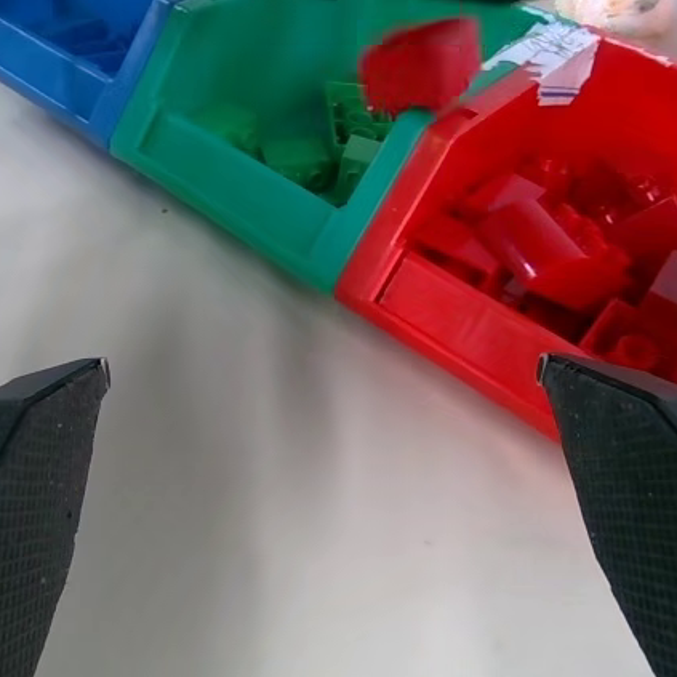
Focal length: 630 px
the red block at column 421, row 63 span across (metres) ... 0.027
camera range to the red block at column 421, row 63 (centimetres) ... 20.4
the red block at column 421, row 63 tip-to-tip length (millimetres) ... 40
